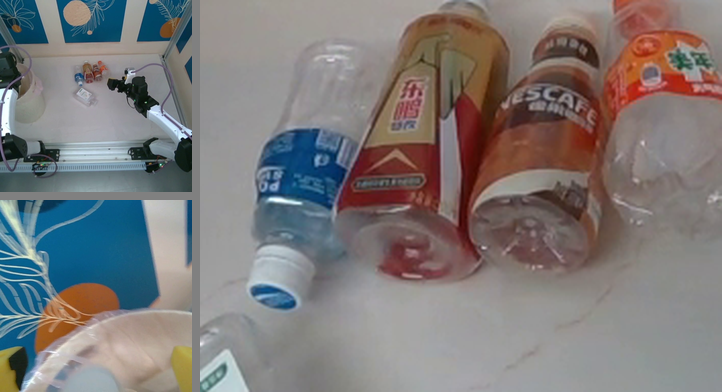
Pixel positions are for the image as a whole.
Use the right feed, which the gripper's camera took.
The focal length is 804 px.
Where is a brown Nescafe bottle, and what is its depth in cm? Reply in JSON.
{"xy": [541, 147], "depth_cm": 35.7}
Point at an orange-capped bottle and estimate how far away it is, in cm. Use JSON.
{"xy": [668, 113], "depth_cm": 34.6}
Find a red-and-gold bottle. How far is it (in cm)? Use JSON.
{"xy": [419, 133], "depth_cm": 38.7}
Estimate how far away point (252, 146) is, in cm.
54.1
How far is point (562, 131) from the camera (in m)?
0.365
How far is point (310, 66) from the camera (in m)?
0.482
